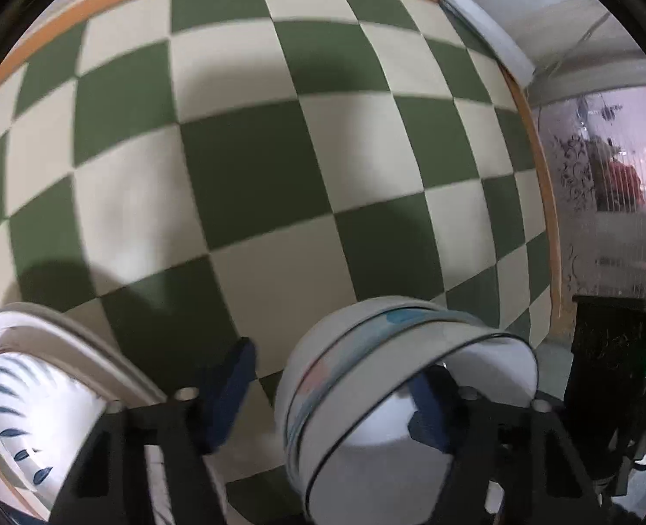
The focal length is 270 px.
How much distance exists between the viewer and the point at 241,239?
0.16m

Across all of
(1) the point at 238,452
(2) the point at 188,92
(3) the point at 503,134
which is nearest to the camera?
(2) the point at 188,92

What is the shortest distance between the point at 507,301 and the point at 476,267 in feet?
0.27

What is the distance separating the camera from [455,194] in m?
0.22

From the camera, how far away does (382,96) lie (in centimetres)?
18.4

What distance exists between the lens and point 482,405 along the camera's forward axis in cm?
6.6

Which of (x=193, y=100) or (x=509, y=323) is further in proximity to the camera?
(x=509, y=323)

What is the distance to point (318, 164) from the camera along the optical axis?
0.17 meters

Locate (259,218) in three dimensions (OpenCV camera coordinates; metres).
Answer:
(-0.040, -0.028, 0.164)

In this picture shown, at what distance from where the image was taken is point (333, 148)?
0.574 feet

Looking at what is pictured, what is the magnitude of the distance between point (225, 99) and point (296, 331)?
0.549 ft

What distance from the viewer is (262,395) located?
0.17 m

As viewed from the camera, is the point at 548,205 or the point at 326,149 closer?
the point at 326,149

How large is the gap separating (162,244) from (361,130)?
15.9cm

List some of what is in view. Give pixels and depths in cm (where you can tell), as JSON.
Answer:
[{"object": "checkered mat", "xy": [254, 184], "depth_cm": 16.0}, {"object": "patterned plate", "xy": [33, 401]}]

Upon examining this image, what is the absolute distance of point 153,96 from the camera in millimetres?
128

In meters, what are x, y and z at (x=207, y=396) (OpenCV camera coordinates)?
(-0.039, 0.045, 0.076)

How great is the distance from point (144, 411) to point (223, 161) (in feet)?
0.47
